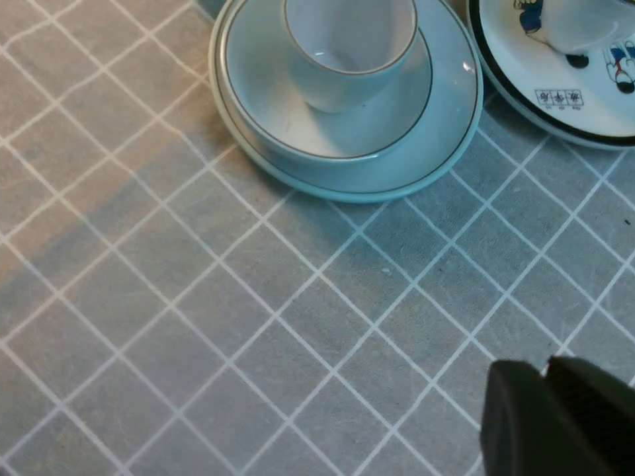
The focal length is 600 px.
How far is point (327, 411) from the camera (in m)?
0.35
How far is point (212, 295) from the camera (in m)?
0.36
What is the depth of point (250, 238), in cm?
37.5
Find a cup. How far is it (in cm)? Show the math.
Pixel: (351, 35)
Opposite edges: (287, 56), (407, 56)
Size in the image = 407 - 287 = 120 px
Real size ≈ 6.5 cm
Depth = focal length · real size / size in the image = 600 · 6.5 / 120 = 32.5 cm
